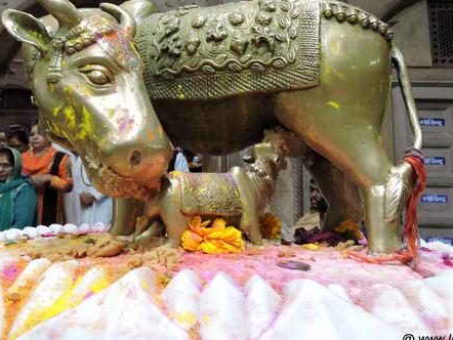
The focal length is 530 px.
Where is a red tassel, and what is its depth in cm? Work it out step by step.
Pixel: (408, 220)
Edges: (387, 262), (422, 159)
Apparent size = sqrt((422 - 387)**2 + (262 - 159)**2) = 109 px
Real size ~ 23.8 cm
Distance from the camera = focal length * real size / apparent size = 530 * 23.8 / 109 = 115.7 cm
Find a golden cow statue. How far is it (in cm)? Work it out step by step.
Pixel: (223, 94)
Edges: (24, 60), (417, 125)
Apparent size = sqrt((417 - 24)**2 + (125 - 60)**2) = 398 px
Real size ~ 90.4 cm
Distance from the camera = focal length * real size / apparent size = 530 * 90.4 / 398 = 120.4 cm
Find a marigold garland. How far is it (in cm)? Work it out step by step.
Pixel: (212, 237)
Edges: (182, 234), (242, 241)
Apparent size = sqrt((242 - 182)**2 + (241 - 234)**2) = 60 px
Real size ~ 12.6 cm
Distance from the camera = focal length * real size / apparent size = 530 * 12.6 / 60 = 111.3 cm
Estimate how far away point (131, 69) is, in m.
1.081
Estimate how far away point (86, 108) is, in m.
1.032
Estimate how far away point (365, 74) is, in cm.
120.2
